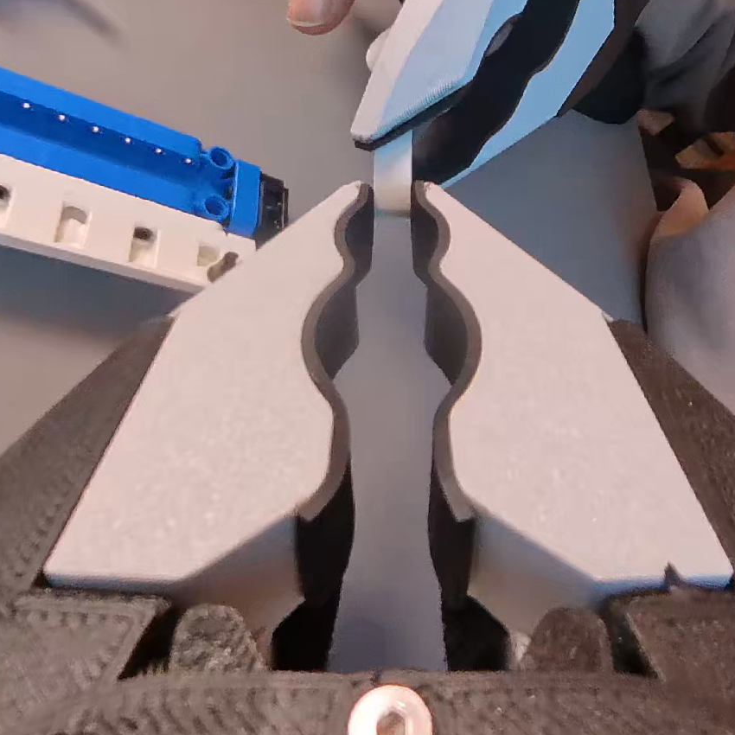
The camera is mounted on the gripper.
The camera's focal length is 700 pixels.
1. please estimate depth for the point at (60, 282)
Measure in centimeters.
15.9 cm.
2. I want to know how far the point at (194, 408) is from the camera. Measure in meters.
0.085 m.
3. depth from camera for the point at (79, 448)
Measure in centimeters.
8.0 cm.
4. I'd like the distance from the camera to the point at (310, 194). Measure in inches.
8.4 in.
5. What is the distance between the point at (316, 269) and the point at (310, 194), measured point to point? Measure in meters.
0.116 m.
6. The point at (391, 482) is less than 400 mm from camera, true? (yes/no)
Yes.
